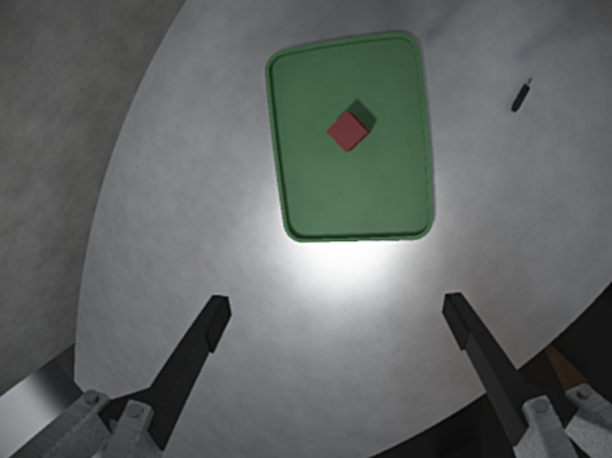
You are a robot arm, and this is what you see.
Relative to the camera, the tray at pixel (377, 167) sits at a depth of 383 mm.
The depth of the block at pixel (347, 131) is 347 mm.
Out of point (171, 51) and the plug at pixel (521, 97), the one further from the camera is point (171, 51).
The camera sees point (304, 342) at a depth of 508 mm.
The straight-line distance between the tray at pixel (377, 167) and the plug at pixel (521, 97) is 207 mm.
